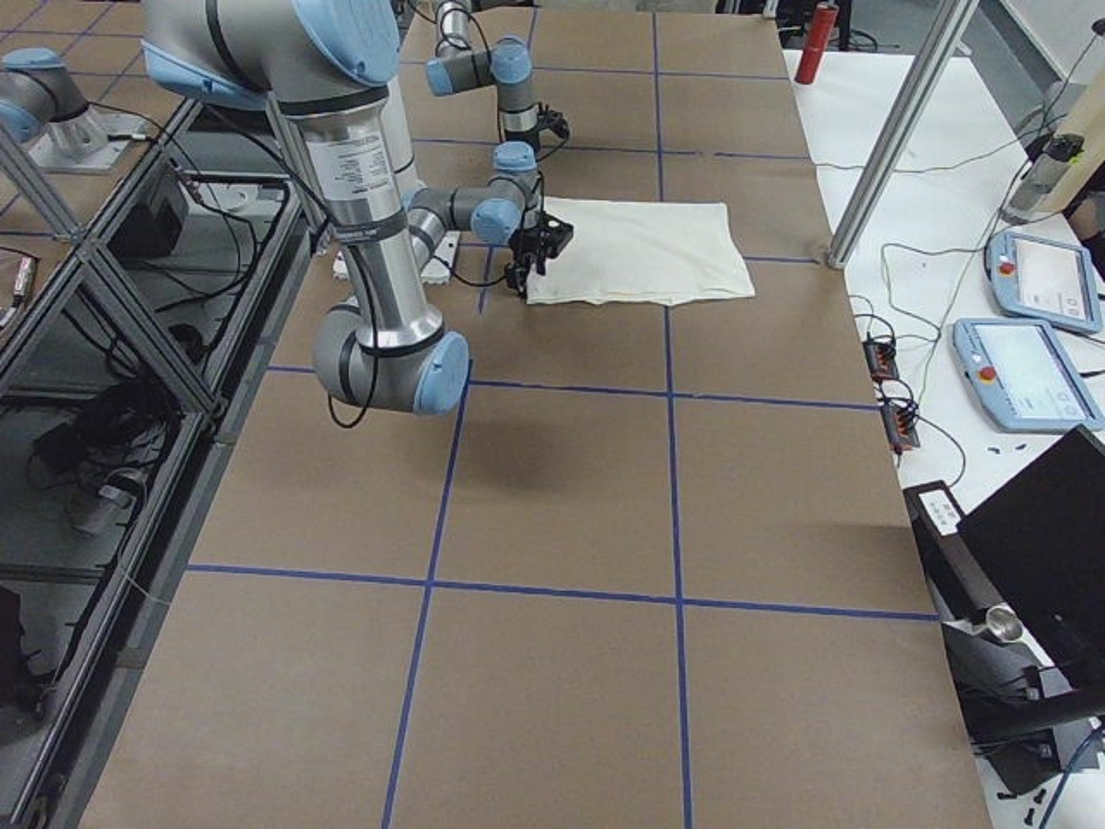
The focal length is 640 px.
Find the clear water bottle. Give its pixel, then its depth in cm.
(1038, 178), 161.9 cm
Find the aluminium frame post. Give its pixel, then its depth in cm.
(948, 30), 101.9 cm
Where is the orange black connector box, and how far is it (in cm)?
(879, 354), 138.0 cm
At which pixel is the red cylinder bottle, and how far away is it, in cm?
(822, 26), 194.7 cm
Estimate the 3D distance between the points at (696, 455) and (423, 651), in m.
0.571
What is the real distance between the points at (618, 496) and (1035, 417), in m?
0.895
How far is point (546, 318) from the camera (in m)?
1.351
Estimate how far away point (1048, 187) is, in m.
1.633
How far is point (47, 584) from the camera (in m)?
1.768
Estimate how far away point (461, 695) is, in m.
0.928
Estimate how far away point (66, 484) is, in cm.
193.0
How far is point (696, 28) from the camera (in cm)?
209.9
